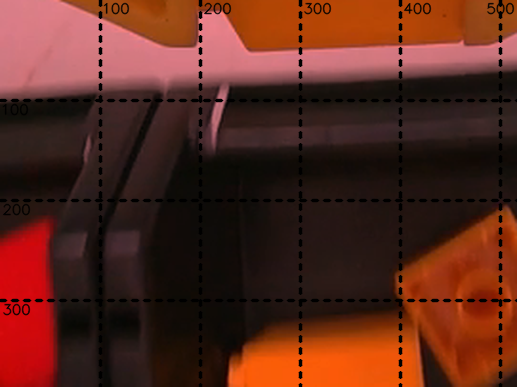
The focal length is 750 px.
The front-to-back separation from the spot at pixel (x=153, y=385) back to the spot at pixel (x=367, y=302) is 65 millimeters.
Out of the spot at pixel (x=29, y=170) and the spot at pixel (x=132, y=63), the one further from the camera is the spot at pixel (x=132, y=63).
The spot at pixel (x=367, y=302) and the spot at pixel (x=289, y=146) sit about 61 millimeters from each other.
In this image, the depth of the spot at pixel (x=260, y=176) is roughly 225 millimeters.
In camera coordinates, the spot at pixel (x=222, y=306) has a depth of 203 millimeters.
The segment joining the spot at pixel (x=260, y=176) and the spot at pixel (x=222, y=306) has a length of 43 millimeters.
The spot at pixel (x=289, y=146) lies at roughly 183 millimeters from the camera.
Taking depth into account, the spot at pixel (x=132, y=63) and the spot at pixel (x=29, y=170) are 55 millimeters apart.
